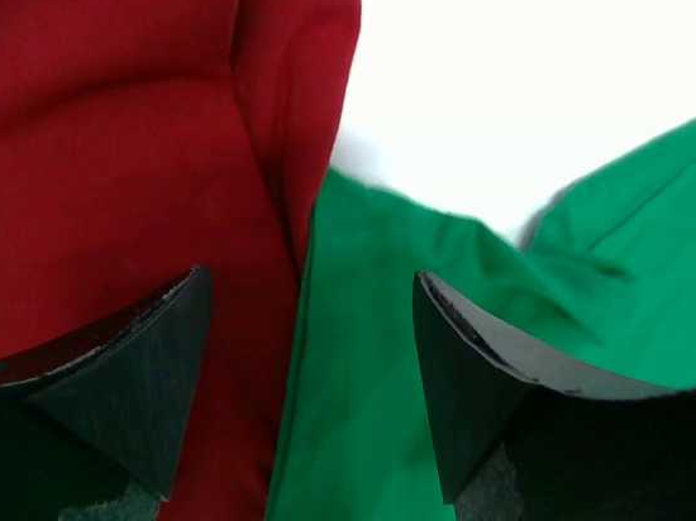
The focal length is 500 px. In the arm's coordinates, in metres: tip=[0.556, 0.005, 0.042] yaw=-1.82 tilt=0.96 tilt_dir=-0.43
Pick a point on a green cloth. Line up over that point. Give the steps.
Green cloth: at (623, 280)
Going straight down, the gripper lands at: (306, 278)
Gap right in the picture ≈ 0.117 m
Gap up in the picture ≈ 0.000 m
Picture right, in the arm's axes = (cos(yaw), sin(yaw)) = (cos(-1.82), sin(-1.82)) = (-0.247, -0.969)
Picture up, in the arm's axes = (-sin(yaw), cos(yaw)) = (0.969, -0.247)
Move = gap right × picture right + gap up × picture up = 0.117 × (-0.247, -0.969) + 0.000 × (0.969, -0.247) = (-0.029, -0.113) m
New position = tip + move = (0.556, 0.005) + (-0.029, -0.113) = (0.527, -0.108) m
Length of the move = √((-0.029)² + (-0.113)²) = 0.117 m
Lined up before the move (within 0.02 m)? 0.117 ≥ 0.02, so no
